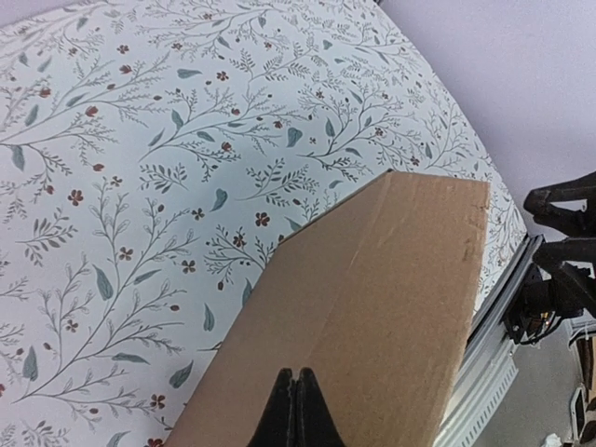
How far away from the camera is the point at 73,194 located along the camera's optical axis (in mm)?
263

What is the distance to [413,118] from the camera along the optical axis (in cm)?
51.2

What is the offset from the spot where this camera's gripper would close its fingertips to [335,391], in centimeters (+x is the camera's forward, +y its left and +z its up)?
(2.3, -1.6, -1.7)

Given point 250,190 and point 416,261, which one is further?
point 250,190

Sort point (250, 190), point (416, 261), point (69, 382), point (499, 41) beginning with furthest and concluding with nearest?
point (499, 41) → point (250, 190) → point (69, 382) → point (416, 261)

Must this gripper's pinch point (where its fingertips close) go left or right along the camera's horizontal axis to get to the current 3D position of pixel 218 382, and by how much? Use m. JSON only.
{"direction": "left", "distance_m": 0.060}

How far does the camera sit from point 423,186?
0.167 metres

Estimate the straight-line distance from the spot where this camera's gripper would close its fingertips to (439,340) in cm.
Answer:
6.0

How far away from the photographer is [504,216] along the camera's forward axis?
549 millimetres

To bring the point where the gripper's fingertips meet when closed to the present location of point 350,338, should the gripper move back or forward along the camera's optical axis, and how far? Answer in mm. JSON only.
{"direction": "forward", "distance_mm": 37}

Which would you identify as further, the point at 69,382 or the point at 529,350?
the point at 529,350

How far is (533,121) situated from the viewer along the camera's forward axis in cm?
53.0

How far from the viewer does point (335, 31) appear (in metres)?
0.517

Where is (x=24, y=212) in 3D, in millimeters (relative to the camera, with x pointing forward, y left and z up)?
(235, 267, 6)

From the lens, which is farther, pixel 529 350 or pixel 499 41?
pixel 499 41

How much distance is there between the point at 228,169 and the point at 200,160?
33 millimetres

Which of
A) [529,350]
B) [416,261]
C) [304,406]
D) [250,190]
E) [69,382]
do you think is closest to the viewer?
[304,406]

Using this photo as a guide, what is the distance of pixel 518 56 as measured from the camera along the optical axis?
0.495 metres

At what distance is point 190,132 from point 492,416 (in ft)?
1.987

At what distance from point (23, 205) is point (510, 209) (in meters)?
0.802

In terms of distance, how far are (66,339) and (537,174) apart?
2.778 ft

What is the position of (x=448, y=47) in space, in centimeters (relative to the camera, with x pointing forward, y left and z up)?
(61.8, -36.3, 40.8)

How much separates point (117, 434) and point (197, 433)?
102 mm

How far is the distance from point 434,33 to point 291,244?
675 millimetres

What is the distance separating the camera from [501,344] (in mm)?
432

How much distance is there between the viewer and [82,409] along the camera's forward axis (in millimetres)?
205

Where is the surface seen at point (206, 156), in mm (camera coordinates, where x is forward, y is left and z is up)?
(334, 97, 68)
